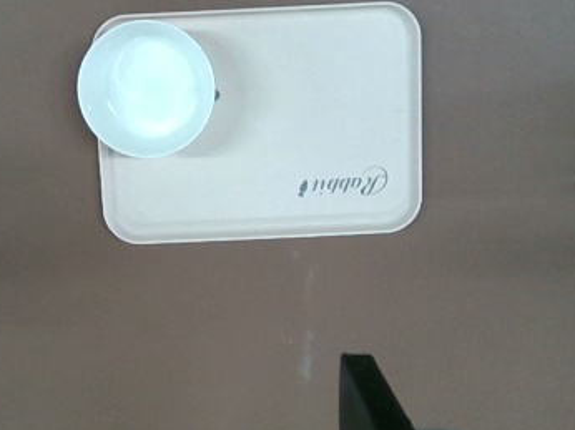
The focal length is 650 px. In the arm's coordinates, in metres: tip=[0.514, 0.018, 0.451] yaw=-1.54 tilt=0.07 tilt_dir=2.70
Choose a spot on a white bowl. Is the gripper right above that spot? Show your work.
White bowl: at (145, 77)
Going straight down, the gripper lands at: (196, 125)
Error right in the image ≈ -0.048 m
Error up in the image ≈ 0.041 m
Image right, in the arm's axes = (cos(yaw), sin(yaw)) = (cos(-1.54), sin(-1.54)) = (0.031, -1.000)
Image up, in the arm's axes = (-sin(yaw), cos(yaw)) = (1.000, 0.031)
Move = error right * image right + error up * image up = -0.048 * (0.031, -1.000) + 0.041 * (1.000, 0.031) = (0.040, 0.049) m
Target = tip + move = (0.514, 0.018) + (0.040, 0.049) = (0.554, 0.067) m
Distance to move = sqrt(0.040^2 + 0.049^2) = 0.063 m
Lined up (within 0.02 m)? 0.063 >= 0.02, so no
